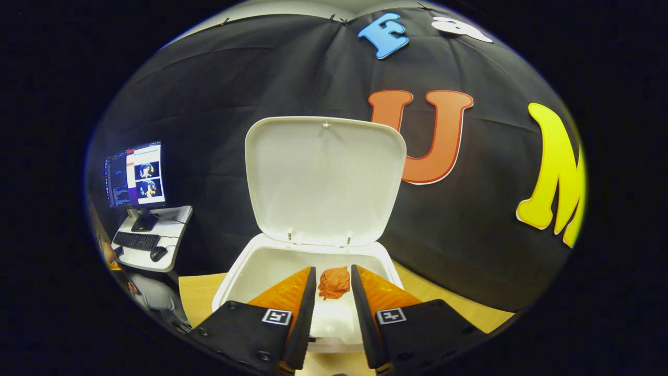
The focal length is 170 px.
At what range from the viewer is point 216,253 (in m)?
0.72

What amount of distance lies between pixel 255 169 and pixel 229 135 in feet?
2.11

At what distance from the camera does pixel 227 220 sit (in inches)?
29.58

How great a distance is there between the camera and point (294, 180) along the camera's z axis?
0.22 metres

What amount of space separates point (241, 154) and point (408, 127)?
681 millimetres

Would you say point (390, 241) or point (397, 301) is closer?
point (397, 301)

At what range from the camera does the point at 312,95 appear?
19.26 inches

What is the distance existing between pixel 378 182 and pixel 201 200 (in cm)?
86.7

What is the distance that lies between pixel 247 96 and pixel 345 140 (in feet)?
2.20

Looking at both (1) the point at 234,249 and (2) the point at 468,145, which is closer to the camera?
(2) the point at 468,145

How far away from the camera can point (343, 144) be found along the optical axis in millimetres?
195

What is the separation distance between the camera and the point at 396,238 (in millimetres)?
440

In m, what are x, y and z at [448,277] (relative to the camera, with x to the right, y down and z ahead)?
(0.320, 0.269, 0.329)

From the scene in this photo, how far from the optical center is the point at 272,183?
0.22 metres

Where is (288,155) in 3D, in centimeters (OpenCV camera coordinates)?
(-5.9, -5.4, 20.2)

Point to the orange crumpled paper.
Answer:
(334, 283)

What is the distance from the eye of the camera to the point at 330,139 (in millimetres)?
192

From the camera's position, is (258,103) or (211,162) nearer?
(258,103)

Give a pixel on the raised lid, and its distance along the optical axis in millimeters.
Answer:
(323, 177), 216 millimeters
